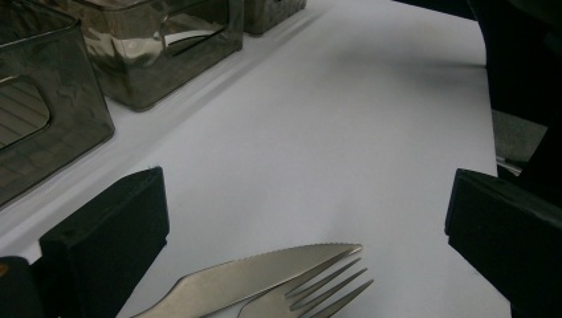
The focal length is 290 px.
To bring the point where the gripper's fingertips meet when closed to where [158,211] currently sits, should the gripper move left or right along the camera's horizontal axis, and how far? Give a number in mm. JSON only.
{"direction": "left", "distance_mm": 44}

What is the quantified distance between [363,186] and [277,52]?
195 mm

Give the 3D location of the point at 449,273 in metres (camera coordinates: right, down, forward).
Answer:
(0.095, 0.064, 0.160)

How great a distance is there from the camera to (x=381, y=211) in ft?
0.606

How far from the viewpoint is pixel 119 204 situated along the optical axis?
0.066 m

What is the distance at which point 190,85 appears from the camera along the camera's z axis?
0.842ft

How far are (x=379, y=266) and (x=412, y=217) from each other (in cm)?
4.5

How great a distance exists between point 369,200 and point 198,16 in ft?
0.638

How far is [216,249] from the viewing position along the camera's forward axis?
15.4 cm

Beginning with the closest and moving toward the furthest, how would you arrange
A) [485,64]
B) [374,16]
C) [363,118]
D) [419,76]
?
[363,118]
[419,76]
[485,64]
[374,16]

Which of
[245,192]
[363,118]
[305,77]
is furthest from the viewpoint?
[305,77]

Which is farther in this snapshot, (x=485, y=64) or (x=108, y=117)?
(x=485, y=64)

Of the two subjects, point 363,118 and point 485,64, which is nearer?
point 363,118

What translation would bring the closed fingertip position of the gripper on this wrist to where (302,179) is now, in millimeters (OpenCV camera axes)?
(5, 6, 83)

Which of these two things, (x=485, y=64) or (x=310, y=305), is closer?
(x=310, y=305)

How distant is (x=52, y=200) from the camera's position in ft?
0.535

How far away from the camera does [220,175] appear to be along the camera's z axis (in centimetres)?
19.0

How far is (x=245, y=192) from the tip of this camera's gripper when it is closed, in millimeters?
77

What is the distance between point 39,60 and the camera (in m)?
0.140

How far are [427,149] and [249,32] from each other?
0.236 meters

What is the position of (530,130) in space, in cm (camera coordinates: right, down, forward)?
(115.3, -13.3, 131.7)

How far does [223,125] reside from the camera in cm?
22.5

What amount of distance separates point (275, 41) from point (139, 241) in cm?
31.1

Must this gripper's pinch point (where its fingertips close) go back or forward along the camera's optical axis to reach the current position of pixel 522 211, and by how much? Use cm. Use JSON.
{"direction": "back", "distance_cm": 5.1}

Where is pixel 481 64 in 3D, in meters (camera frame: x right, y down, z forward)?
(0.256, -0.121, 0.364)

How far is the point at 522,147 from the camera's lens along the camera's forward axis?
122.7 centimetres

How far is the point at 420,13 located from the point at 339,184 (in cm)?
42.4
